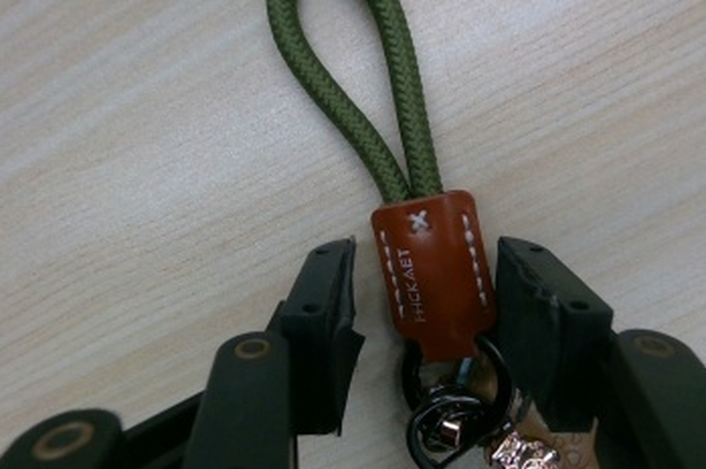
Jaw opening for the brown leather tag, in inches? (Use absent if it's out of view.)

1 in

